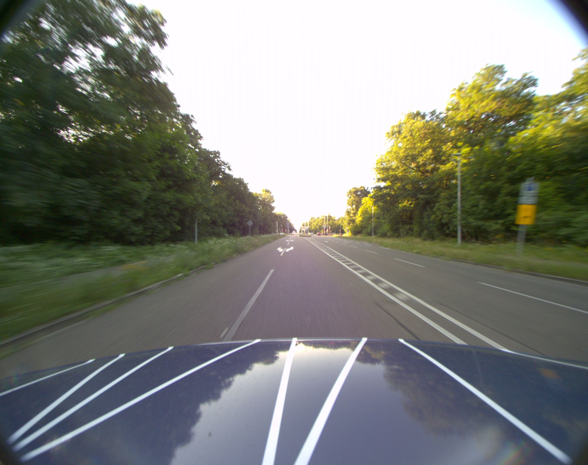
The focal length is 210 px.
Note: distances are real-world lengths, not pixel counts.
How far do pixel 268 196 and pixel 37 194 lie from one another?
70.4 m

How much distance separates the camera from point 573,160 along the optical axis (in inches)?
611

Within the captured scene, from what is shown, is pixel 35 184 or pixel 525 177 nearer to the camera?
pixel 35 184

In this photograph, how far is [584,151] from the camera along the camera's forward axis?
47.9 ft

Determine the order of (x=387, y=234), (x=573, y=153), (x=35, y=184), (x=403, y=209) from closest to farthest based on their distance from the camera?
(x=35, y=184)
(x=573, y=153)
(x=403, y=209)
(x=387, y=234)

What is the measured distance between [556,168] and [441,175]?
8502mm

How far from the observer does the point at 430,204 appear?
82.7 ft

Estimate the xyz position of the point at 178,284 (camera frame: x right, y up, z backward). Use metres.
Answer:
(-3.99, -1.70, -7.06)

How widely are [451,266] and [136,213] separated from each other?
17.6 meters

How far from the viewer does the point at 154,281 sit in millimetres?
6662

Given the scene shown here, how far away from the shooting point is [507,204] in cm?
1894

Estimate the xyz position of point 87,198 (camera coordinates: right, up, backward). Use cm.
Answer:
(-921, 159, -915)

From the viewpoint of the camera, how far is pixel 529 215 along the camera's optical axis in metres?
9.16

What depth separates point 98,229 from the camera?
35.2 ft

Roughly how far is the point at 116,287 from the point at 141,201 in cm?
845

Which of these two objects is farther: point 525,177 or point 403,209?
point 403,209

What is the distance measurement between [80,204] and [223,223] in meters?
24.6

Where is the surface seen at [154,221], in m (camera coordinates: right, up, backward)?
(-9.62, 0.91, -14.07)

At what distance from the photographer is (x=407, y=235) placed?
1446 inches

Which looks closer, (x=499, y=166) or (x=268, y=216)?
(x=499, y=166)

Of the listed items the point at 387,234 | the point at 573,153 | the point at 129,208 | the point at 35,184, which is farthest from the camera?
the point at 387,234

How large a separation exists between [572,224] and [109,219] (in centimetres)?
2609

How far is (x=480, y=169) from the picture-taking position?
18160 millimetres
